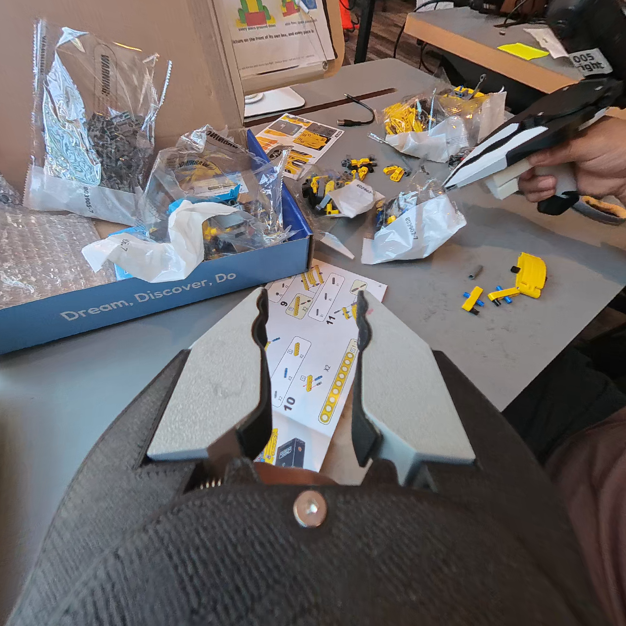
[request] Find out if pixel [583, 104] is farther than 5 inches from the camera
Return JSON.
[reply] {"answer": true}
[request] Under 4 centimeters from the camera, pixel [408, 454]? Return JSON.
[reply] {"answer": false}
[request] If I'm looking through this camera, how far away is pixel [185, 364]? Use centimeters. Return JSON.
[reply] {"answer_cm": 8.6}
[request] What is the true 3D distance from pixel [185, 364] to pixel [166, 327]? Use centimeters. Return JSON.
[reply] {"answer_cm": 21.8}
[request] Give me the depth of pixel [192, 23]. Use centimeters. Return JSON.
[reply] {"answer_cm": 33.6}
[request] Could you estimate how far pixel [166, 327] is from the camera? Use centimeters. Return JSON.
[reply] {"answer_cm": 27.6}
